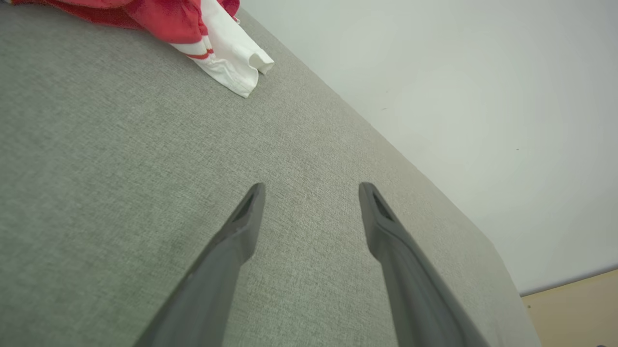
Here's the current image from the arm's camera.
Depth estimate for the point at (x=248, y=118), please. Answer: about 20.0 cm
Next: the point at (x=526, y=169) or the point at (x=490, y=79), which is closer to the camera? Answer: the point at (x=490, y=79)
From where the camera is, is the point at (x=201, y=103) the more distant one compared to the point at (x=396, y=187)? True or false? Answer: false
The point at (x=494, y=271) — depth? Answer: about 44.0 cm
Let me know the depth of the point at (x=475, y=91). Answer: about 59.5 cm
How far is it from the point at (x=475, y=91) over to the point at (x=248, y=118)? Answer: about 65.2 cm
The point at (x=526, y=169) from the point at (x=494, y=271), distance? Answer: about 46.4 cm
